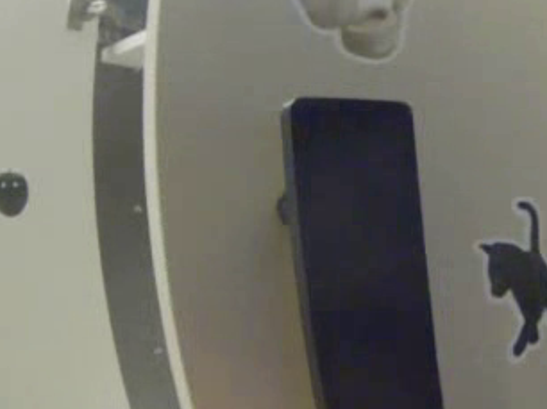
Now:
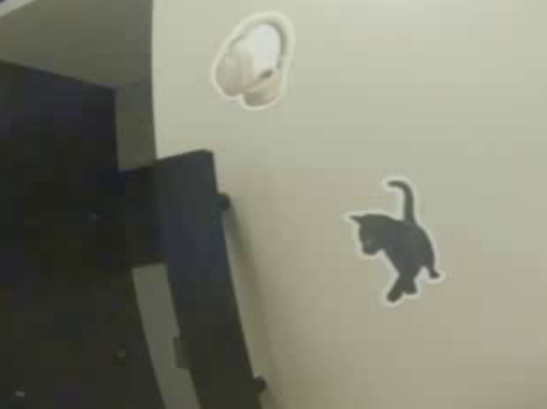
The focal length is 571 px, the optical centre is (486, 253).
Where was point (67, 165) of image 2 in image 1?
hidden
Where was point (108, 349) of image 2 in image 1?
hidden
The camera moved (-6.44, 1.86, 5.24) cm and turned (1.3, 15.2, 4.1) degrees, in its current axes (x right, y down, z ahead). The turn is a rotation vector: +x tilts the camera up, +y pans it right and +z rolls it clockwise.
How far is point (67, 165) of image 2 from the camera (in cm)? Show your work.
Match in image 1: hidden, so can't triangulate
Depth by eye ~ 45.3 cm
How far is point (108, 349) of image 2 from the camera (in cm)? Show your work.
Match in image 1: hidden, so can't triangulate
Depth by eye ~ 48.0 cm
